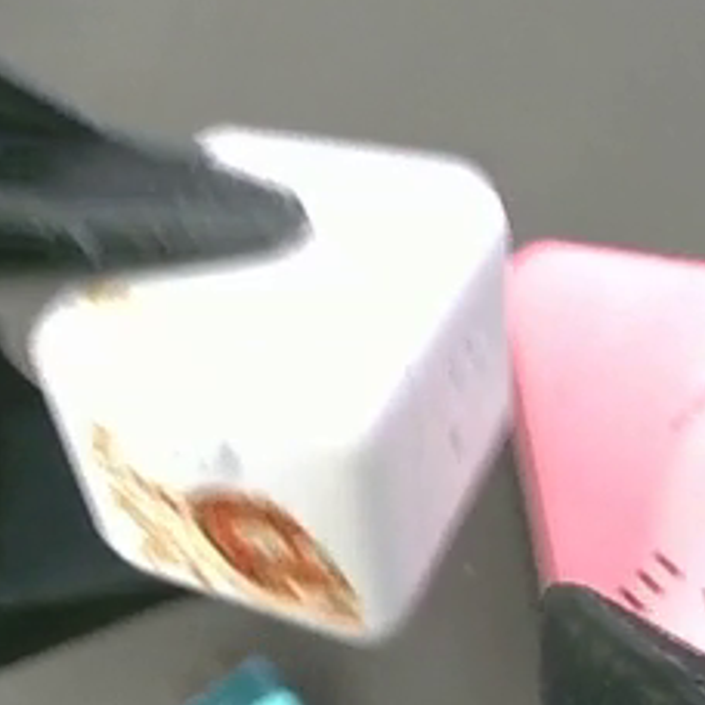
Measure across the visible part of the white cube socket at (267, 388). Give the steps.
Physical size ≈ 7.7 cm
Opposite edges: (201, 592), (347, 142)
Size in the image = sqrt((347 - 201)^2 + (592 - 142)^2) = 473 px
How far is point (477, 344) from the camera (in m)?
0.188
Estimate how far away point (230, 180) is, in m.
0.186
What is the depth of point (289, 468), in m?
0.169
